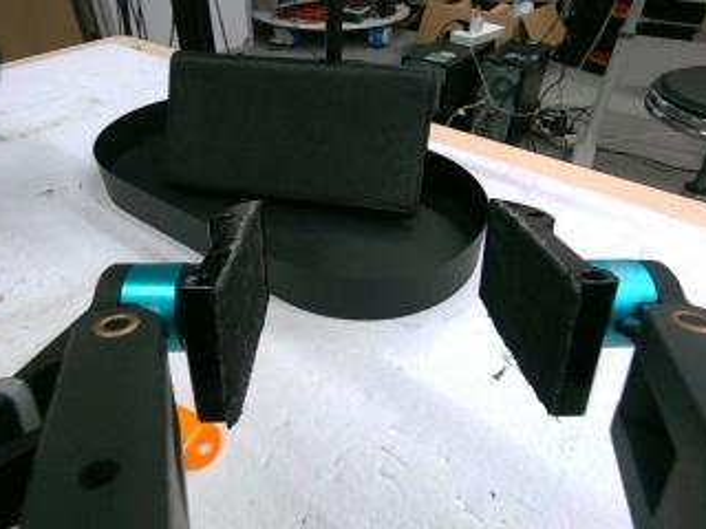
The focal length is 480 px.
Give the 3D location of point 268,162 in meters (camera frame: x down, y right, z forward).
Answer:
(-0.070, -0.058, 0.327)

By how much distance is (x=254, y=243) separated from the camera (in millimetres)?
107

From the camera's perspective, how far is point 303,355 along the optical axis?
236 millimetres

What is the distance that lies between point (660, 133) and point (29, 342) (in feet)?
7.317

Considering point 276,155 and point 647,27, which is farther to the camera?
point 647,27

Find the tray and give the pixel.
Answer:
[378,276]

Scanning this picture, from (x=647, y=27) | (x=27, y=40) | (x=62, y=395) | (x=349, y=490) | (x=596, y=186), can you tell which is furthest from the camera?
(x=647, y=27)

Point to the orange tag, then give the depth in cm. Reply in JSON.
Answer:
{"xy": [197, 439], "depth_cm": 19.5}

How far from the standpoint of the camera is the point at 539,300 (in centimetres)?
9.0

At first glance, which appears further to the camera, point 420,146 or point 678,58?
point 678,58

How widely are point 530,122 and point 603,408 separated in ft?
5.758

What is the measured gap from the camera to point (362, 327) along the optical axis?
0.252 metres

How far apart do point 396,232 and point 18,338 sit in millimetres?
221

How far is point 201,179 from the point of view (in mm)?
336

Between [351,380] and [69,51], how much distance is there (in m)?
0.613

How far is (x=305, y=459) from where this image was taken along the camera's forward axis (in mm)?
194

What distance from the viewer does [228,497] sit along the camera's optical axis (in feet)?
0.597

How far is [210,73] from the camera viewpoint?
0.328 metres

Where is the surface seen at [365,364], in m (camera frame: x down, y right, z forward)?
(0.048, 0.006, 0.232)
